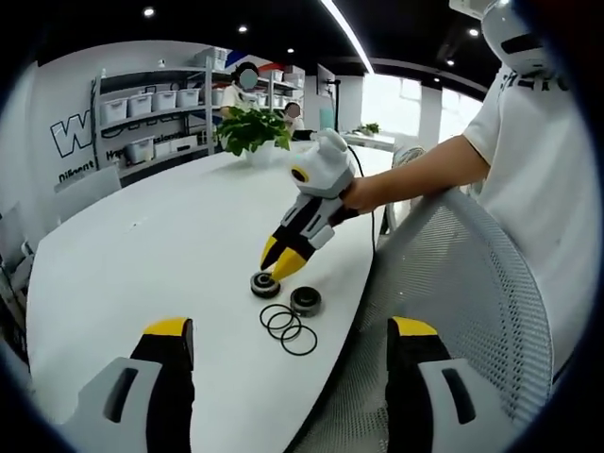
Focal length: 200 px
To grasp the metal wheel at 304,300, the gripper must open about 4 cm.
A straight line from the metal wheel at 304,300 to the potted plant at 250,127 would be 81 cm long.
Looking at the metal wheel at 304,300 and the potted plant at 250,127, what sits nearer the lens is the metal wheel.
